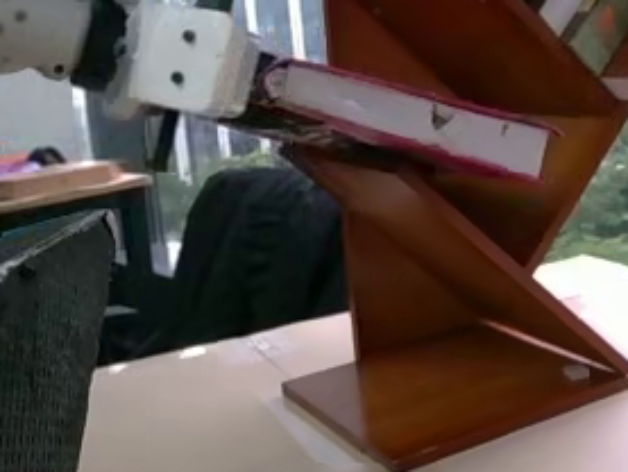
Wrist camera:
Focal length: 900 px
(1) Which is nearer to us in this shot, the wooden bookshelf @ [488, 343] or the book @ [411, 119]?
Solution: The book.
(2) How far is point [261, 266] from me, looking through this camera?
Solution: About 942 mm.
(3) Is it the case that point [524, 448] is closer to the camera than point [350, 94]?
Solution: No.
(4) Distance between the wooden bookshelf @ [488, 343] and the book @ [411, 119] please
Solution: About 261 mm.
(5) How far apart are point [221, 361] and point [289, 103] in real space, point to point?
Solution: About 344 mm.
